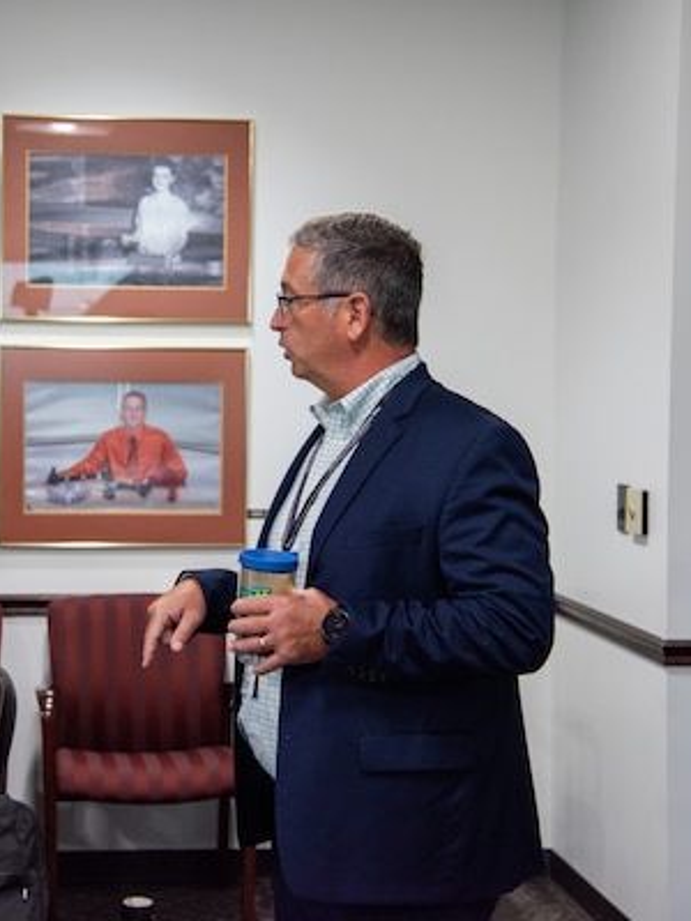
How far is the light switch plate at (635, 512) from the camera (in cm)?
336.5
